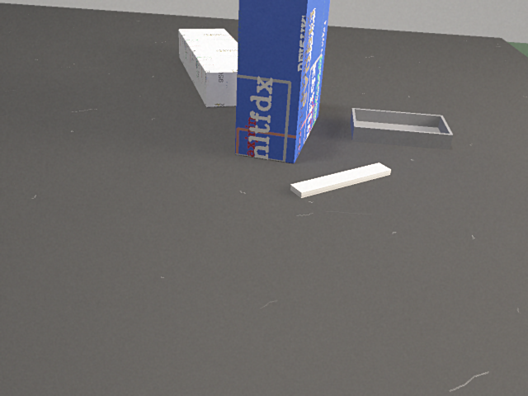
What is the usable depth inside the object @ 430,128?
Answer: 1.0 cm
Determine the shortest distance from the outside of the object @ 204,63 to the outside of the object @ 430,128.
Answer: 8.1 cm
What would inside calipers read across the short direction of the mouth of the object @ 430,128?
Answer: 4.0 cm
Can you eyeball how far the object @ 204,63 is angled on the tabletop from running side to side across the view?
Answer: 74°
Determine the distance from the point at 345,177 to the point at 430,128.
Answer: 13.5 cm
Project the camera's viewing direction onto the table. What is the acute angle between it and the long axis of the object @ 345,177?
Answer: 57°
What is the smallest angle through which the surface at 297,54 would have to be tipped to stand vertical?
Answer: 0°
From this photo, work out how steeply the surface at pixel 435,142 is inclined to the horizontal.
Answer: 90°
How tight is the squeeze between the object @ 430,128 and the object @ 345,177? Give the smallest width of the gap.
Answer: 4.5 cm
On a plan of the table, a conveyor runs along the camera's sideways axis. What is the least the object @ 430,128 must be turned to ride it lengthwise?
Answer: 6°
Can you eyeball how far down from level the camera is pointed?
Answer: 29°
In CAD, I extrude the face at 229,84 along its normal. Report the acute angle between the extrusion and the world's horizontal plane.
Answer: 0°
